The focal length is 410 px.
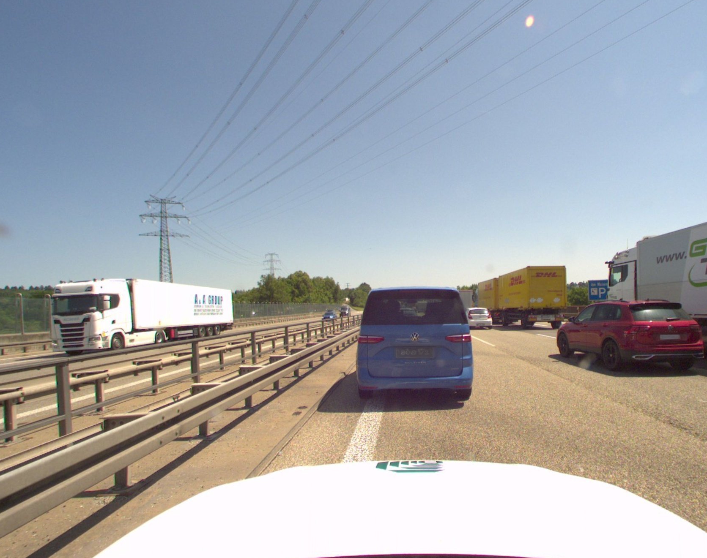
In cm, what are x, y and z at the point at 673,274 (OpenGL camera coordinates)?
(937, 15, -1091)

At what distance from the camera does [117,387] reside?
9.59 m

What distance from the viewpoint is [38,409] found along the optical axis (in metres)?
7.69

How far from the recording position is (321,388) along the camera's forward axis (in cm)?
749

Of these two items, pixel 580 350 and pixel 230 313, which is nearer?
pixel 580 350

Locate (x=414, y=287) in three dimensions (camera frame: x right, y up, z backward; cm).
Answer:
(106, -14, -683)

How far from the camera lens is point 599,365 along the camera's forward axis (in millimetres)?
9383

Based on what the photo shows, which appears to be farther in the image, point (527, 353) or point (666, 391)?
point (527, 353)

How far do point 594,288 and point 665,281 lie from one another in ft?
80.5

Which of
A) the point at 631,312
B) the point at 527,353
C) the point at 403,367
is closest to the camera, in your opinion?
the point at 403,367

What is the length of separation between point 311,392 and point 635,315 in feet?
23.1

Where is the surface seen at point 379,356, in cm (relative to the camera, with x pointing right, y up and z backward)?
(44, -118, -622)

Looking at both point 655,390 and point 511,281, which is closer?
point 655,390

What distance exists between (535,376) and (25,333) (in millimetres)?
31285

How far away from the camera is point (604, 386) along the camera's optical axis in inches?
270

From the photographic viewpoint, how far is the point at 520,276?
87.3 feet

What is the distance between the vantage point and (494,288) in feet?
112

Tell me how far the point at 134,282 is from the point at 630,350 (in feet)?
83.3

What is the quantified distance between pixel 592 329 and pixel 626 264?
233 inches

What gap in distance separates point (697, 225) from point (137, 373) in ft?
44.7

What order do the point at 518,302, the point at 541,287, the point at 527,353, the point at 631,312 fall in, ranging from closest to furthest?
the point at 631,312 < the point at 527,353 < the point at 541,287 < the point at 518,302

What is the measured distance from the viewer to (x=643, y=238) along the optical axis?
1299 cm

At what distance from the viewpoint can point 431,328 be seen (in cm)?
612
